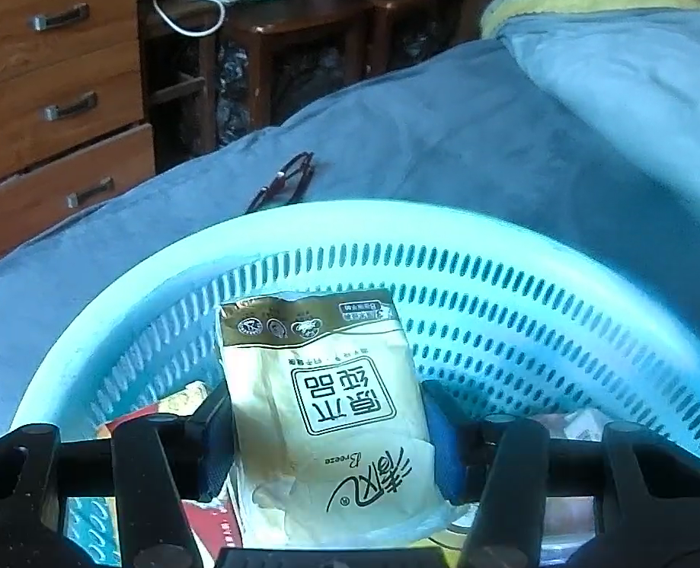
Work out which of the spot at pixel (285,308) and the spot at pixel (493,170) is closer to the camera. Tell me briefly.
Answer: It looks like the spot at pixel (285,308) is nearer.
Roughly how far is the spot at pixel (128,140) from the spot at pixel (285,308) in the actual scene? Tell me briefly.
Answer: Estimated: 1152 mm.
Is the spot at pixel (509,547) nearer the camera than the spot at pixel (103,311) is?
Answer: yep
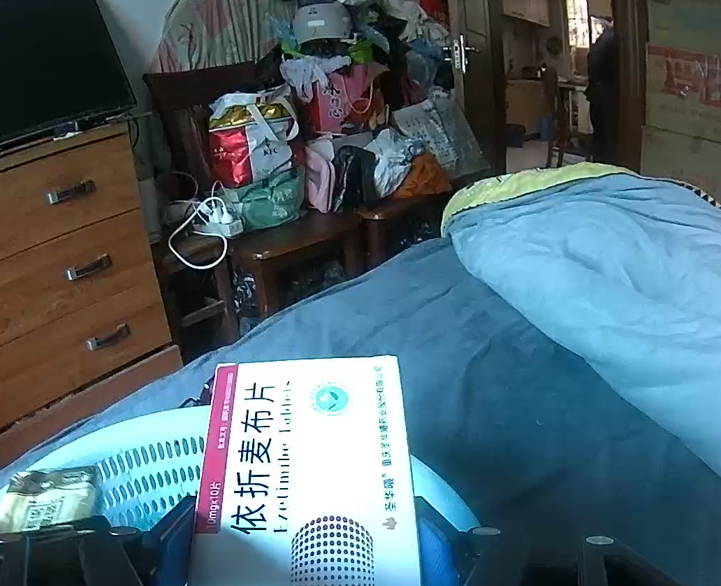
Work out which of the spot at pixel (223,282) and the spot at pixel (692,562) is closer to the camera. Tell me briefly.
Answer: It looks like the spot at pixel (692,562) is nearer.
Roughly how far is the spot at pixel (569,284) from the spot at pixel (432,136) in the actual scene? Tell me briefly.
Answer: Estimated: 1424 mm.
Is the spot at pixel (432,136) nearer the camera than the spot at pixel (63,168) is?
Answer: nope
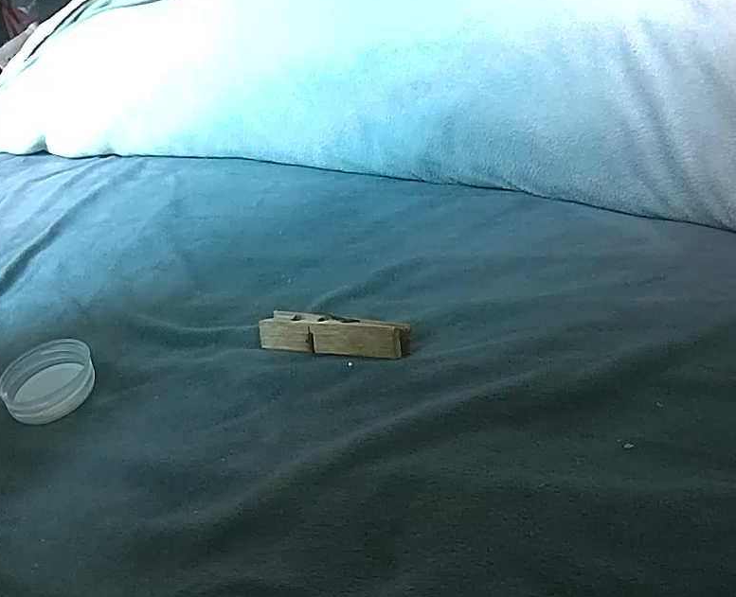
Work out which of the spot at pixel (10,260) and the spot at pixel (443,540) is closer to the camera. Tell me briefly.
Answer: It looks like the spot at pixel (443,540) is nearer.
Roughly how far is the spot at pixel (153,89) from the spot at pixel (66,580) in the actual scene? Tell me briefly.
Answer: Estimated: 551 mm.
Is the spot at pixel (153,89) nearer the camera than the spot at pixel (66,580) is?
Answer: nope
